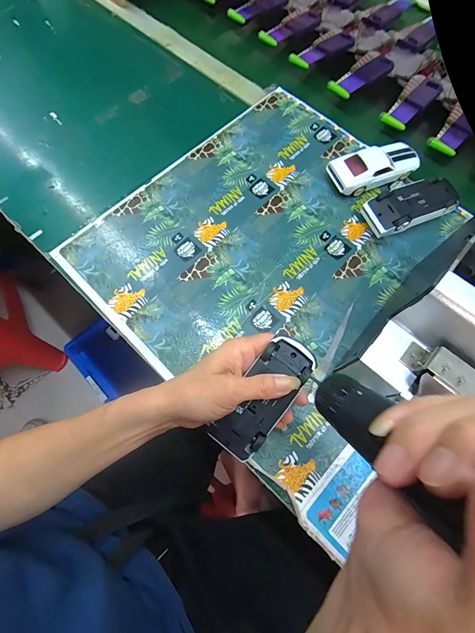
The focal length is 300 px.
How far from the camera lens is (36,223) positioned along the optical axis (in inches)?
16.78

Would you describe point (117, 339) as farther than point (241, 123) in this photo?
Yes

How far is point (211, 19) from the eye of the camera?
60.4 cm

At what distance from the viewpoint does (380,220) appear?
0.40m

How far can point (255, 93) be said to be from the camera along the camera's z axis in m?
0.52

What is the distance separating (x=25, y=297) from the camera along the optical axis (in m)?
1.02

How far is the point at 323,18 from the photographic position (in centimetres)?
53.5

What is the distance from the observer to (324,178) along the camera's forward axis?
450 millimetres

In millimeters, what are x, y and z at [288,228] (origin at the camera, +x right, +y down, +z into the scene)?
(72, -123, 425)

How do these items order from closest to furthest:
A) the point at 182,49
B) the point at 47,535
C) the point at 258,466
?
the point at 258,466
the point at 47,535
the point at 182,49

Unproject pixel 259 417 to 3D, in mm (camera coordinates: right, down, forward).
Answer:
(21, 98, 295)

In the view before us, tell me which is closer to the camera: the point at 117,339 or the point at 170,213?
the point at 170,213

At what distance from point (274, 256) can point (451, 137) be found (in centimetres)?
33.3

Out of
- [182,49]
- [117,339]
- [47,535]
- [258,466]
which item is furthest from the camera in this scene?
[117,339]

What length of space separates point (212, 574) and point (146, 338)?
368mm

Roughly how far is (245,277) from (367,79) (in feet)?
1.33

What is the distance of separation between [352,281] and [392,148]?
0.693 feet

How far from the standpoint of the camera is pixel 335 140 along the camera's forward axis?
1.554ft

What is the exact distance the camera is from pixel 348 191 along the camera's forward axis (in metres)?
0.42

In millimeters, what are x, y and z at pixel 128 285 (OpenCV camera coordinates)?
(-141, -40, 394)

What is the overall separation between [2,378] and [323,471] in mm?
1192

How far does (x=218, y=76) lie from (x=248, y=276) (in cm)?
39.6

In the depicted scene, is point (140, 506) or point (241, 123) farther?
point (241, 123)
